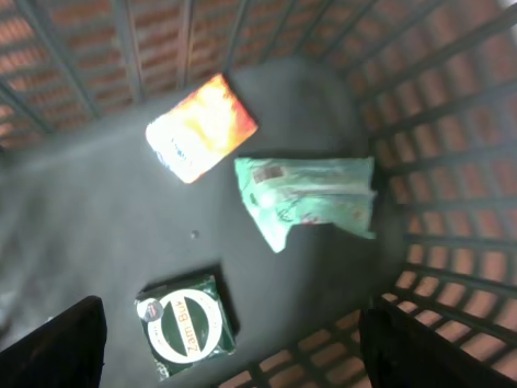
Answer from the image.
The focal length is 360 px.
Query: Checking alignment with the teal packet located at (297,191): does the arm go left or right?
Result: Right
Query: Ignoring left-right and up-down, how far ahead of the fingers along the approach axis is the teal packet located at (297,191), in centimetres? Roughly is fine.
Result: ~19 cm
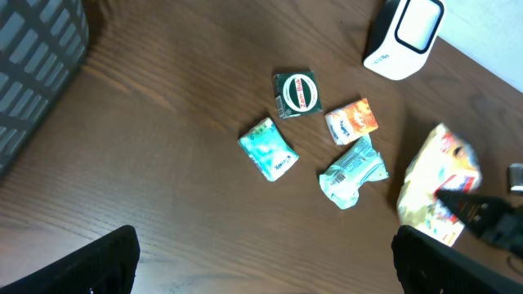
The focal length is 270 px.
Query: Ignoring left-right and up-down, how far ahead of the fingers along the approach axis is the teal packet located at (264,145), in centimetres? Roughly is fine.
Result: ~25 cm
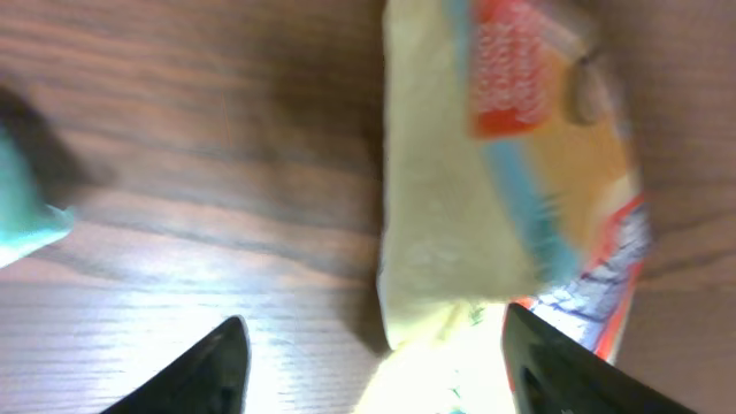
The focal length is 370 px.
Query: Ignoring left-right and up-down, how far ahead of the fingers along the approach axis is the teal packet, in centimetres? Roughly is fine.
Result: ~3 cm
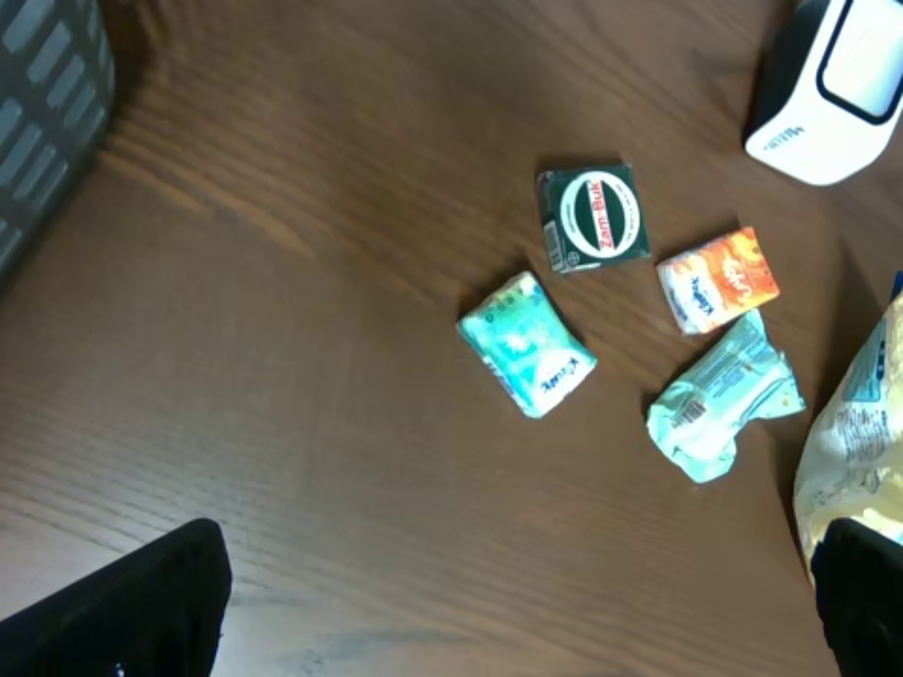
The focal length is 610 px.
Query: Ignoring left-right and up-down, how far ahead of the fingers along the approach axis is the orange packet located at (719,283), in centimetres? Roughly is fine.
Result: ~32 cm
